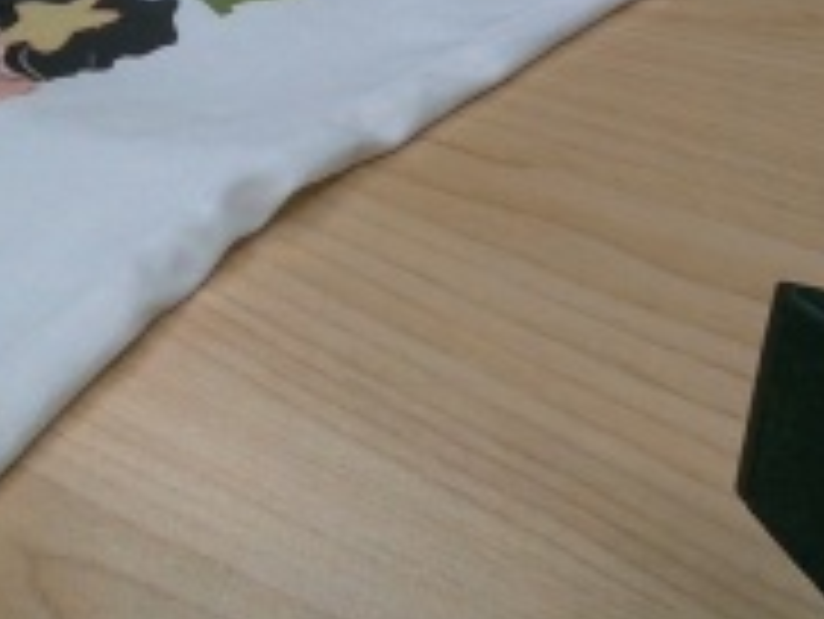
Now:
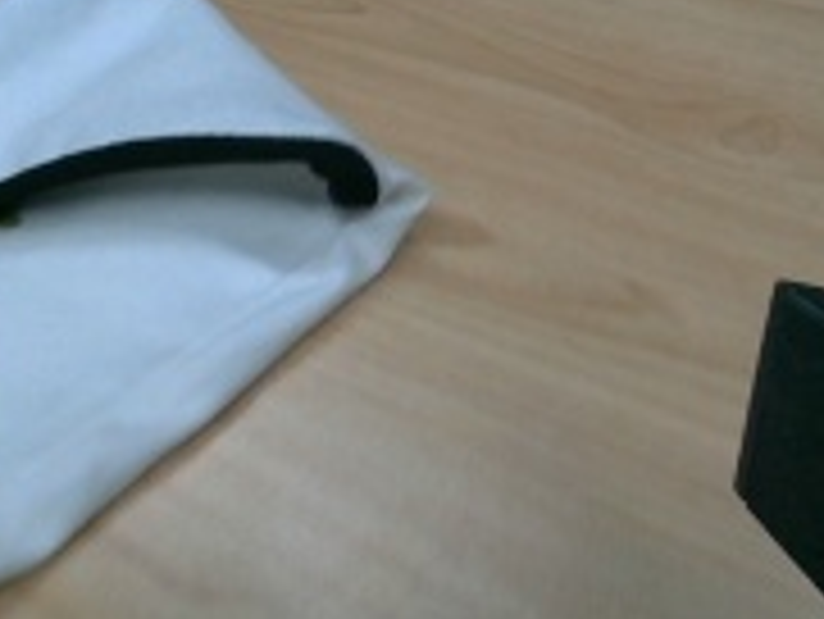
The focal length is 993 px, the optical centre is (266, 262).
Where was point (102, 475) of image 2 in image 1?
[426, 103]
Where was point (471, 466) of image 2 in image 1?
[706, 102]
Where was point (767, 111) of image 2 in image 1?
out of view
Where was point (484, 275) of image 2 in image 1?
[690, 12]
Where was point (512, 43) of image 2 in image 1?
out of view
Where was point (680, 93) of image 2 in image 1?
out of view
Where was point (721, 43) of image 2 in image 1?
out of view
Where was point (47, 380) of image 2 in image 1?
[364, 65]
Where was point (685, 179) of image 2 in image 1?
out of view
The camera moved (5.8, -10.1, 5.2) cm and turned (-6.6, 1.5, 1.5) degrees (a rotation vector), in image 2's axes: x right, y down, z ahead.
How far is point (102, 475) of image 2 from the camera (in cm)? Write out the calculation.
In image 1: (426, 103)
Lens distortion: small
Without the rotation = (426, 103) rotated by (6.6, -1.5, -1.5) degrees = (397, -20)
Parallax in y = -20 - 475 = -495 px
Pixels from centre = -20 - 262 = -282 px
Depth = (focal length * move down - pixels from centre * move ahead) / parallax = (993 * (-10.1) - (-282) * 5.2) / (-495) = (-10029.3 - (-1466.4)) / (-495) = -8562.9 / (-495) = 17.3 cm
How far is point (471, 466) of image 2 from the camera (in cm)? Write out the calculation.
In image 1: (706, 102)
Lens distortion: small
Without the rotation = (706, 102) rotated by (6.6, -1.5, -1.5) degrees = (680, -27)
Parallax in y = -27 - 466 = -493 px
Pixels from centre = -27 - 262 = -289 px
Depth = (focal length * move down - pixels from centre * move ahead) / parallax = (993 * (-10.1) - (-289) * 5.2) / (-493) = (-10029.3 - (-1502.8)) / (-493) = -8526.5 / (-493) = 17.3 cm
